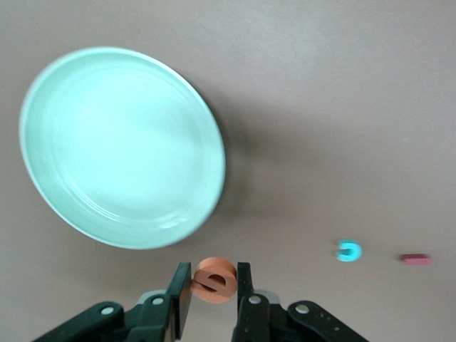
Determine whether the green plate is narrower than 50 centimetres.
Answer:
yes
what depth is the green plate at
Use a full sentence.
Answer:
From where the picture was taken, the green plate is about 27.8 centimetres away.
